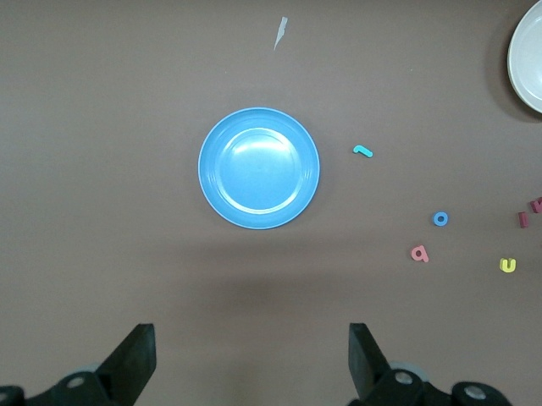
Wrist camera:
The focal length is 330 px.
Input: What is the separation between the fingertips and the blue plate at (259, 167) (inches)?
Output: 16.0in
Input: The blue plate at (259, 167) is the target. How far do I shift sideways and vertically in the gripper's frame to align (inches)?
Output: left: 0.5in, up: 3.7in
